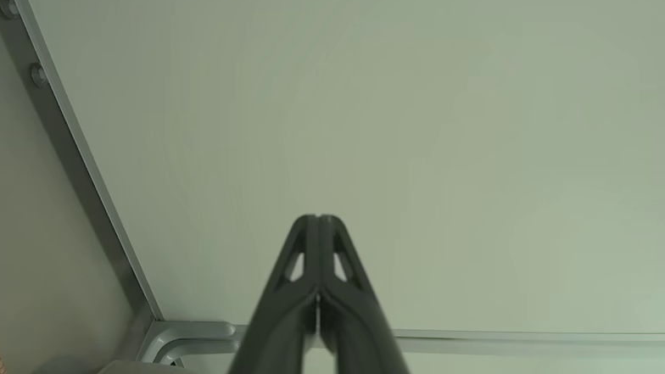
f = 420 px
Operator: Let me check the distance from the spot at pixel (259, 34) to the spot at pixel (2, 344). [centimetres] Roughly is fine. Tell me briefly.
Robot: Just about 57 centimetres.
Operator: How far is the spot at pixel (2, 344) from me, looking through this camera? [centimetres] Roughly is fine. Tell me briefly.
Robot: 55 centimetres or so.
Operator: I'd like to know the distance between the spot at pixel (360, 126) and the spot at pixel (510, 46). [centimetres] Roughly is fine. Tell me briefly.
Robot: Looks like 21 centimetres.
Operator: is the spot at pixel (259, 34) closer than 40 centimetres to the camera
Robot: nope
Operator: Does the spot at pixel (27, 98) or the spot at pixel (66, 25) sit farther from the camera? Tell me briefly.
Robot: Farther: the spot at pixel (27, 98)
